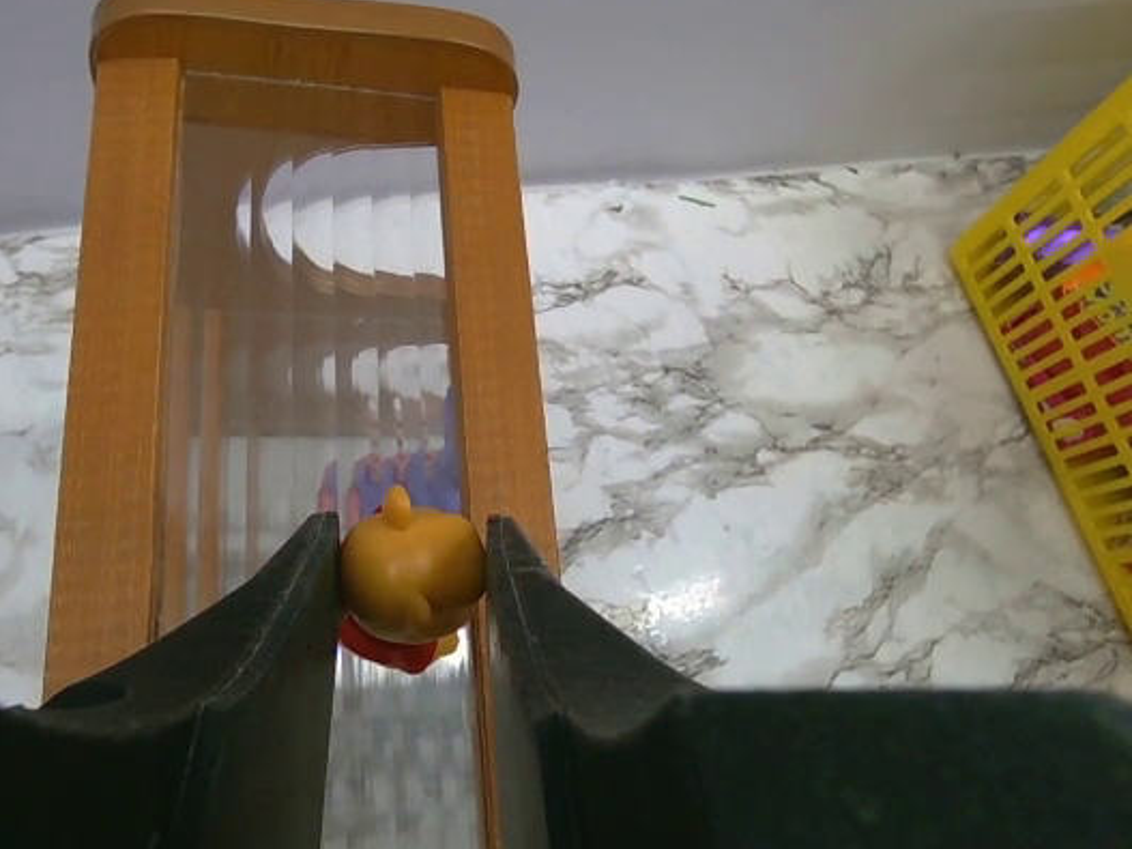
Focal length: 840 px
the orange toy_width - 2 cm
sensor-to-orange toy distance - 13 cm
the yellow basket z-depth - 56 cm
